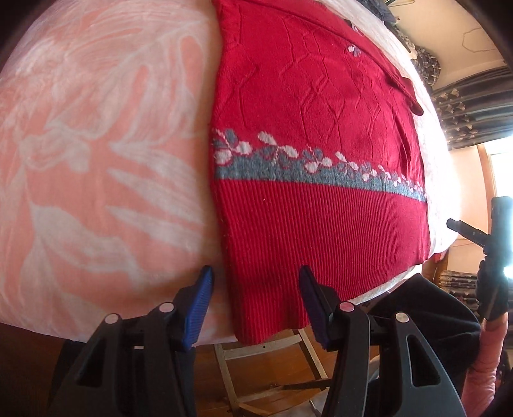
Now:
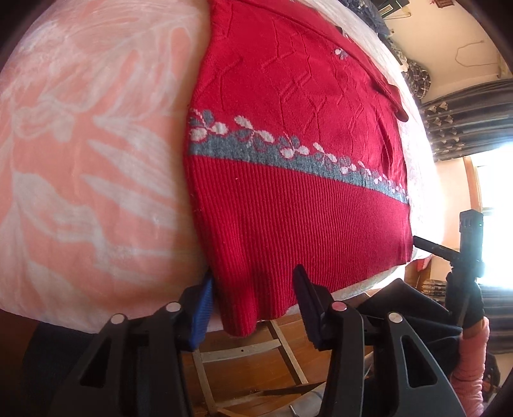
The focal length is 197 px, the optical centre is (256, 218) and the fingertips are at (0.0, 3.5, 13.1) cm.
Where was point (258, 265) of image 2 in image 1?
[285, 282]
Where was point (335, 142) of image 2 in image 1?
[356, 149]
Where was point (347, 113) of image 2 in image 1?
[366, 115]
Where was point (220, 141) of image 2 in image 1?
[246, 161]
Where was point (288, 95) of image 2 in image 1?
[308, 103]
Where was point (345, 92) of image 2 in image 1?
[362, 92]
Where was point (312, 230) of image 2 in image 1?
[336, 241]
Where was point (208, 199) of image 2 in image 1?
[237, 223]
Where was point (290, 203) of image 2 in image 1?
[316, 218]
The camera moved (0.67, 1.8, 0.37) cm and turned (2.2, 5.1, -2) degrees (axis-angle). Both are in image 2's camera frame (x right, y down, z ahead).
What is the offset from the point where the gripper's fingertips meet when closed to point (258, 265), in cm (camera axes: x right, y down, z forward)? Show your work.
In image 1: (285, 282)
Lens distortion: small
Without the rotation = (285, 282) rotated by (-2.2, -5.1, 2) degrees = (265, 291)
Shift in y = 291 − 265 = 26 px
Pixels from centre = 291 − 218 = 73 px
Depth = (focal length × move down − pixels from centre × move ahead) ÷ shift = (197 × 1.8 − 73 × 0.37) ÷ 26 = (354.6 − 27.01) ÷ 26 = 327.59 ÷ 26 = 12.6 cm
Right of the camera = (x − centre x) × depth ÷ focal length = (258 − 256) × 12.6 ÷ 197 = 0.1 cm
Down from the camera = (y − centre y) × depth ÷ focal length = (265 − 218) × 12.6 ÷ 197 = 3.0 cm
From the fingertips = (right, down, depth) − fingertips = (0.1, 3.0, 12.6) − (0.0, 3.5, 13.1) = (0.1, -0.5, -0.5) cm
Between the fingers? yes
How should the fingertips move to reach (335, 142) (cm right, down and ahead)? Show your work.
In image 1: (356, 149)
Lens distortion: noticeable, but triangulation still works here
Without the rotation = (356, 149) rotated by (-2.2, -5.1, 2) degrees = (336, 163)
Shift in y = 163 − 142 = 21 px
Pixels from centre = 163 − 218 = -55 px
Depth = (focal length × move down − pixels from centre × move ahead) ÷ shift = (197 × 1.8 − (-55) × 0.37) ÷ 21 = (354.6 − (-20.35)) ÷ 21 = 374.95 ÷ 21 = 17.9 cm
Right of the camera ≈ 8.2 cm
Down from the camera ≈ -7.7 cm
From the fingertips = (right, down, depth) − fingertips = (8.2, -7.7, 17.9) − (0.0, 3.5, 13.1) = (8.2, -11.2, 4.8) cm
Between the fingers? no
